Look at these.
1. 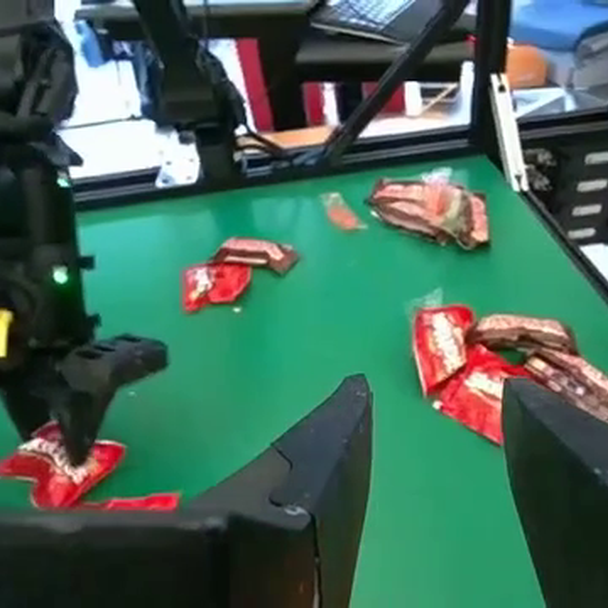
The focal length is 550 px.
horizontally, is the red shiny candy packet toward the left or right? Right
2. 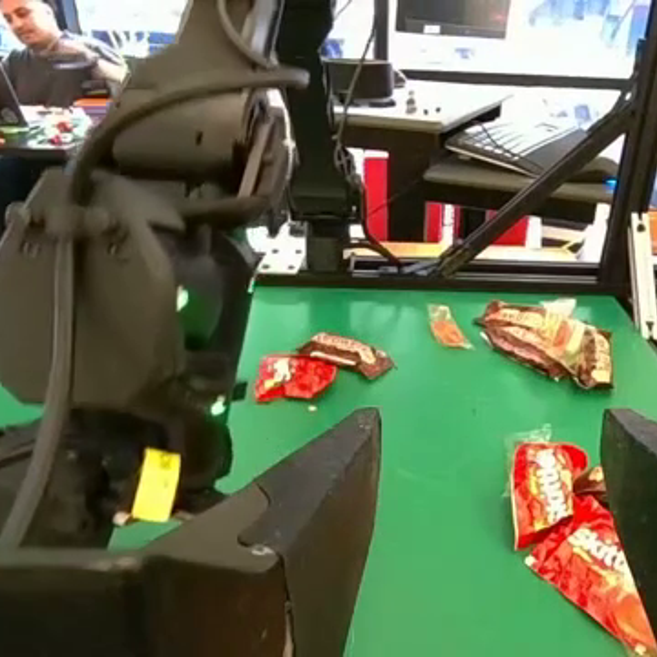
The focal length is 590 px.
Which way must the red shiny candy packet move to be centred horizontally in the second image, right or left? Left
